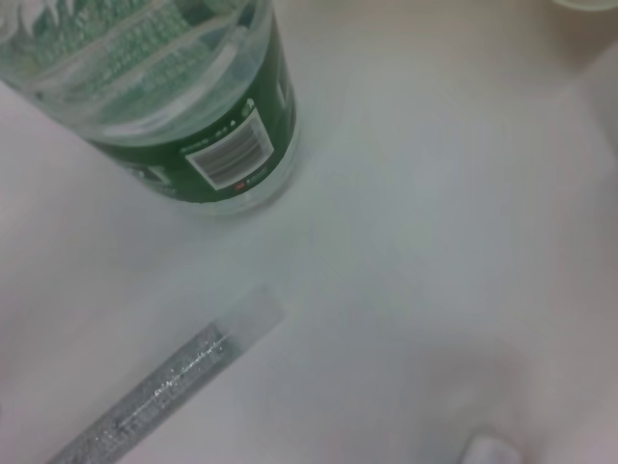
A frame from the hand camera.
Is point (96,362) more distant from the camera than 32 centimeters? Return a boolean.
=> false
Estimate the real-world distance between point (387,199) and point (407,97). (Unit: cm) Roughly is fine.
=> 4 centimeters
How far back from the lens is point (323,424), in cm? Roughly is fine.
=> 19 centimeters
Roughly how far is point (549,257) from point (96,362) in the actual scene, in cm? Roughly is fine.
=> 16 centimeters
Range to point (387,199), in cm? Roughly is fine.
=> 21 centimeters
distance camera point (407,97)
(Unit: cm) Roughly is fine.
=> 22 centimeters
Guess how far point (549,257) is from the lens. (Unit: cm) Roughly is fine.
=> 20 centimeters
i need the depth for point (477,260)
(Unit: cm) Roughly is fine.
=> 20 centimeters
